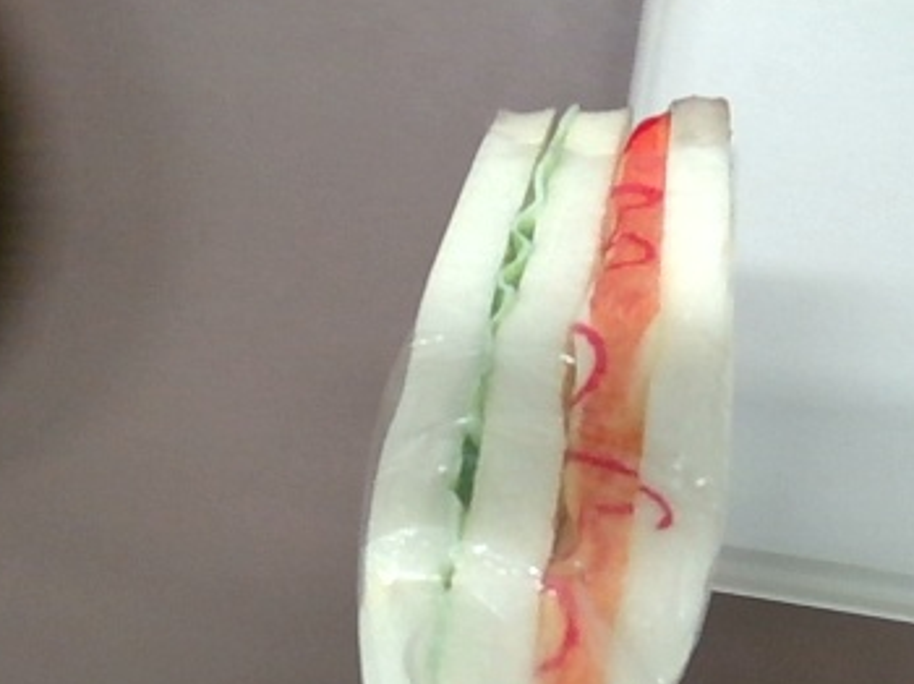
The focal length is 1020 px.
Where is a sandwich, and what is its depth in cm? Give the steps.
Position in the image: (549, 505)
Edge pixels: (365, 557), (708, 592)
Apparent size = sqrt((708 - 365)^2 + (592 - 557)^2) = 345 px
Physical size: about 4.8 cm
Distance = focal length * physical size / apparent size = 1020 * 4.8 / 345 = 14.2 cm
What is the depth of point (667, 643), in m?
0.136
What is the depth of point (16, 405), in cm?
45.1
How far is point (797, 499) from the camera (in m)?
0.444
